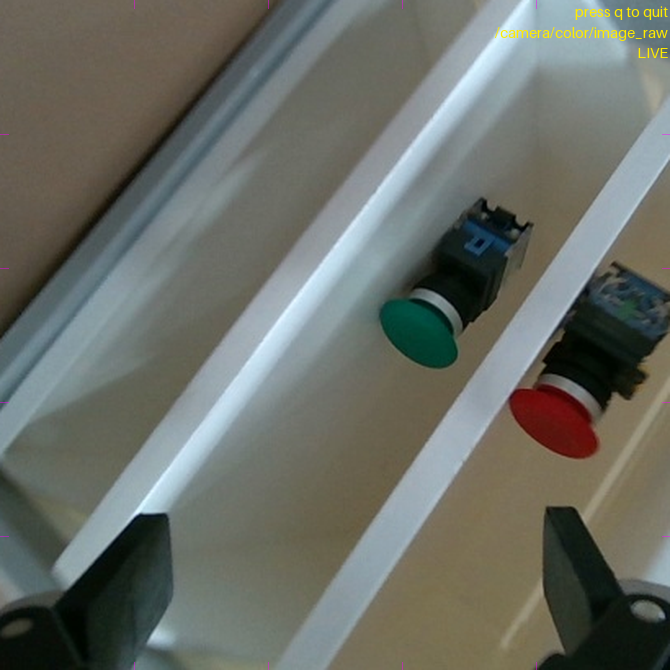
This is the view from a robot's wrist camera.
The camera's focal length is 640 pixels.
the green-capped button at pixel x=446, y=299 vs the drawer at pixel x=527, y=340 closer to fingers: drawer
